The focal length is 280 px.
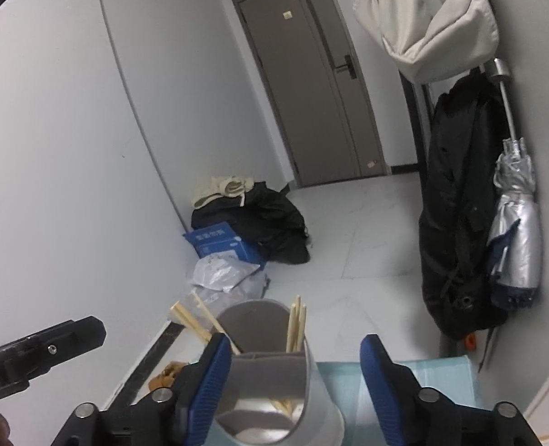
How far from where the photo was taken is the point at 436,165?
1.077 feet

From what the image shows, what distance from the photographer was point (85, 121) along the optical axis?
95.2 cm

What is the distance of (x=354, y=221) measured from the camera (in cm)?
169.6

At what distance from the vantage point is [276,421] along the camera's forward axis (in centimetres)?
19.5

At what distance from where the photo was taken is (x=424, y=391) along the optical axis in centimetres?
6.7

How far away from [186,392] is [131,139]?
1.37 m

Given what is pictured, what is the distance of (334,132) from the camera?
2.33m

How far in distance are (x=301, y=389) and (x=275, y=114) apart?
248.3 cm

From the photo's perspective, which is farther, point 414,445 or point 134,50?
point 134,50

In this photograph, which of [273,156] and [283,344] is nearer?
[283,344]

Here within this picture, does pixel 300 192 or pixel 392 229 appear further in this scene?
pixel 300 192

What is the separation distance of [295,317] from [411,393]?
0.448 ft

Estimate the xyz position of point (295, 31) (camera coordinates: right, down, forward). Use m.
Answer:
(0.133, -1.666, 1.999)

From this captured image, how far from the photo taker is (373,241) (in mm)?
1415

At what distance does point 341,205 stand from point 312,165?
0.73m

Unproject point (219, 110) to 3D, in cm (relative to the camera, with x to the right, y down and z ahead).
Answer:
(-39.2, -80.5, 185.3)

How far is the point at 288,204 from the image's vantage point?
1.40 m

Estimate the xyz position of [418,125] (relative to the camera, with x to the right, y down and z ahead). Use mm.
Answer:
(431, -317, 750)

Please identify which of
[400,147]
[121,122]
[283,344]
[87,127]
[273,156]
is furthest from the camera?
[273,156]

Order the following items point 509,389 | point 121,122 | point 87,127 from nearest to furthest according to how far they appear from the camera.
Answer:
point 509,389
point 87,127
point 121,122

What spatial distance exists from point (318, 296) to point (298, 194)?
1.46 m

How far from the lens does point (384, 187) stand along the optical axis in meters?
2.05

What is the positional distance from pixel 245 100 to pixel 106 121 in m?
1.35
